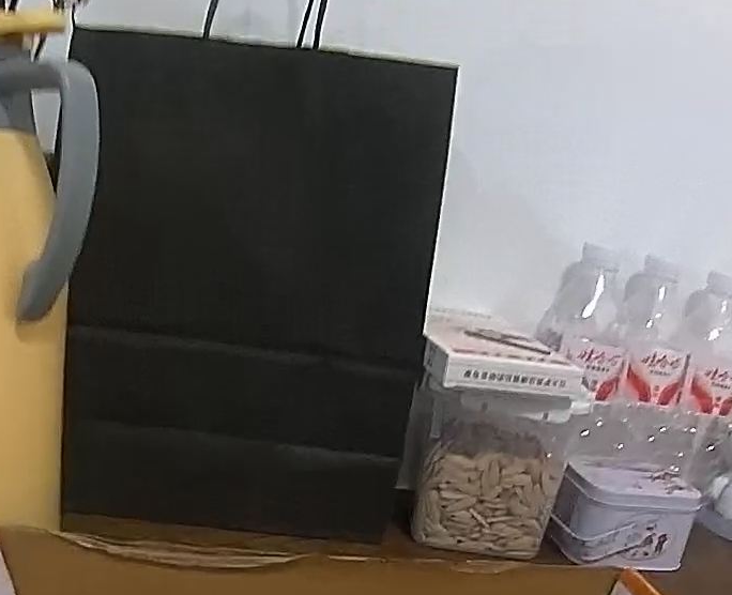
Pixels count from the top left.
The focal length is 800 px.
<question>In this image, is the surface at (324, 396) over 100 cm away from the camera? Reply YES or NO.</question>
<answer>NO</answer>
